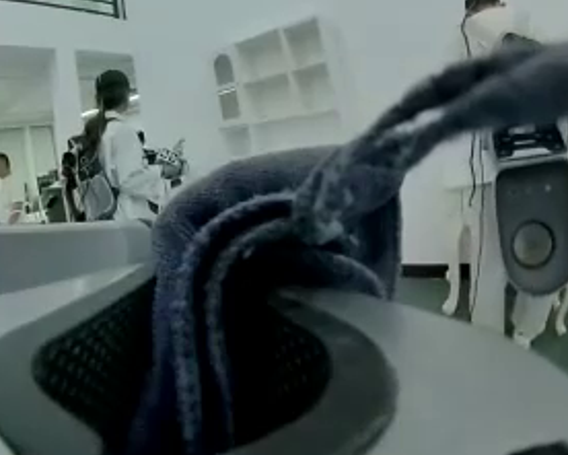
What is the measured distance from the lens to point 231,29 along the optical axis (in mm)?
2185

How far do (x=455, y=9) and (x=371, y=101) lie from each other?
808mm

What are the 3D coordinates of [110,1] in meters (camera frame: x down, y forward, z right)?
(-2.674, 2.668, -2.053)

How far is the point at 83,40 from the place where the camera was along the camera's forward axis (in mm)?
2371

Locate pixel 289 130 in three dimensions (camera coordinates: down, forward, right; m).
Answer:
(-0.719, 2.324, 0.057)

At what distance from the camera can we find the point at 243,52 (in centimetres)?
216.3

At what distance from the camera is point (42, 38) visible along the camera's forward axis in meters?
2.005

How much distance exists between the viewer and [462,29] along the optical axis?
5.306ft

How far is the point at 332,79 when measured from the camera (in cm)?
192.0

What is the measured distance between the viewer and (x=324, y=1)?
1.832 m

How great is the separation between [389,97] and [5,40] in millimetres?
3334

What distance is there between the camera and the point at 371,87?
1.984 m

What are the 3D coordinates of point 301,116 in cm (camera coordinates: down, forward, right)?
(-79.5, 221.9, 15.1)

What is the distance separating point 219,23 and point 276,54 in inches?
26.54

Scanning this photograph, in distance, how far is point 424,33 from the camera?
5.623ft
